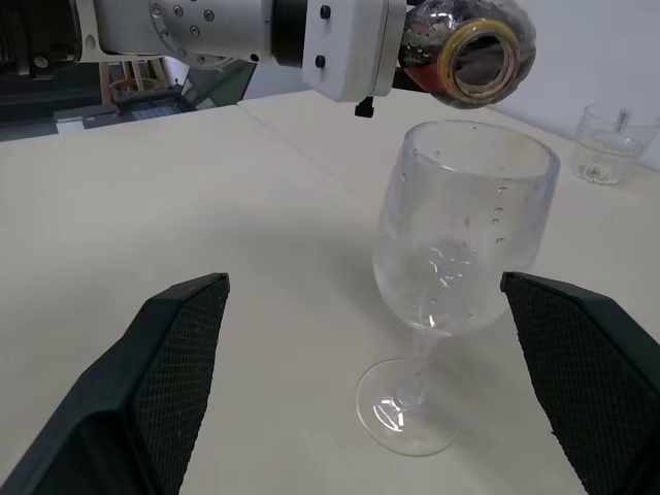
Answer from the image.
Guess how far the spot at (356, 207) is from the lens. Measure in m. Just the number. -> 0.438
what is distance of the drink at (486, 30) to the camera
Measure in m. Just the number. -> 0.153
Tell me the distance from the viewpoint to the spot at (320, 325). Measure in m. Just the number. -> 0.306
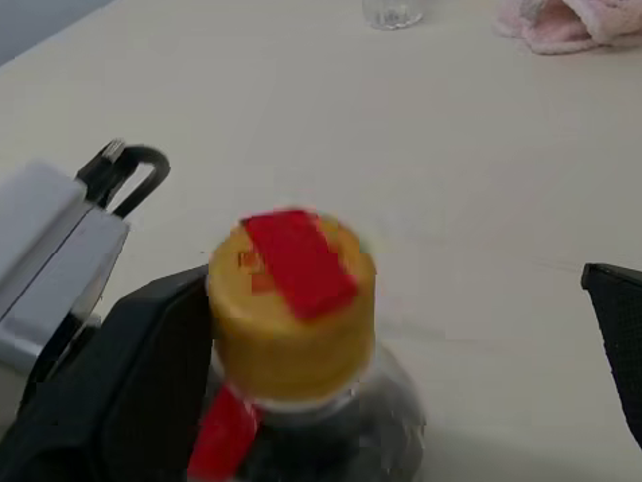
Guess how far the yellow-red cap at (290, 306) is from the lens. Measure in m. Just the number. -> 0.087
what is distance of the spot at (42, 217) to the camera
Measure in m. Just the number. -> 0.109
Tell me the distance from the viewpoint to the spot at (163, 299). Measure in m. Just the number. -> 0.078
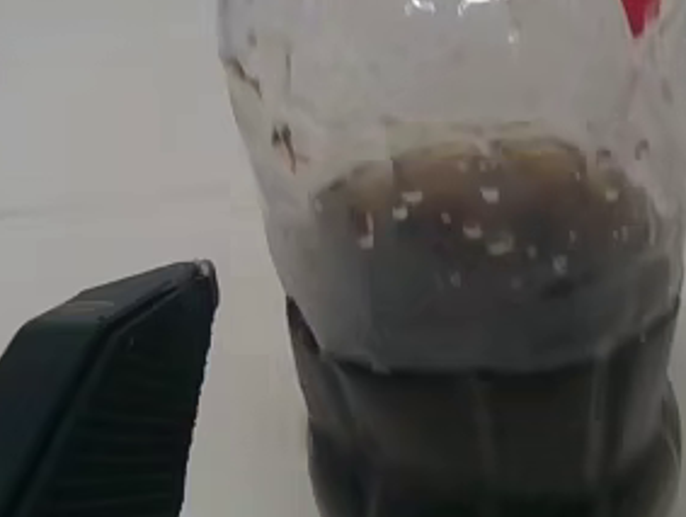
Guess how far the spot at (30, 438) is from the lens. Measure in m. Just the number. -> 0.068
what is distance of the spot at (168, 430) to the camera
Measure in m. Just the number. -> 0.089
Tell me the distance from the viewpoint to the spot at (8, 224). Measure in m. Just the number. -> 0.285
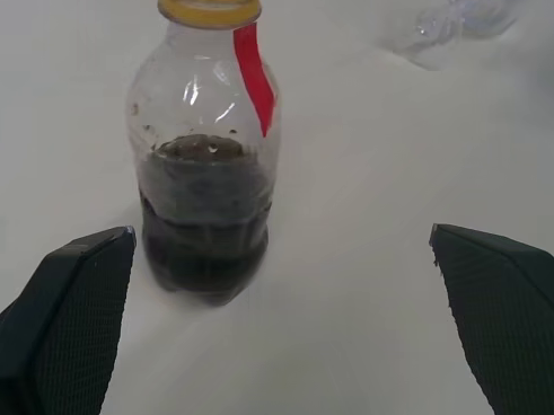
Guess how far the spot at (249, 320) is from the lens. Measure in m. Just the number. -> 0.220
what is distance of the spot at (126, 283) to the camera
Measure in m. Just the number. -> 0.096
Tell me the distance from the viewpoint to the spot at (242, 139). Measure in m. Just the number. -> 0.166
